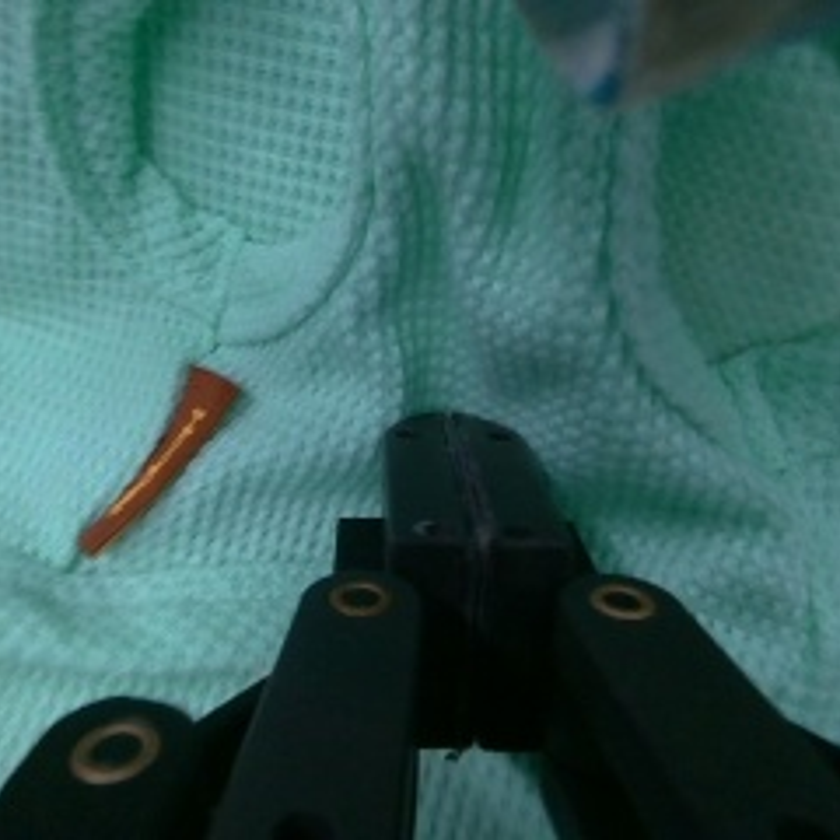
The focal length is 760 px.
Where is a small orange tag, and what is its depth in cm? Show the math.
Pixel: (155, 460)
Endpoints: (104, 550), (221, 375)
Apparent size = √((221 - 104)² + (550 - 375)²) = 211 px
True size ≈ 2.6 cm
Distance = focal length · true size / apparent size = 760 · 2.6 / 211 = 9.4 cm
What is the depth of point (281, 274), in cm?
10.2
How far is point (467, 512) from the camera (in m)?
0.075
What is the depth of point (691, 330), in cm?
9.5
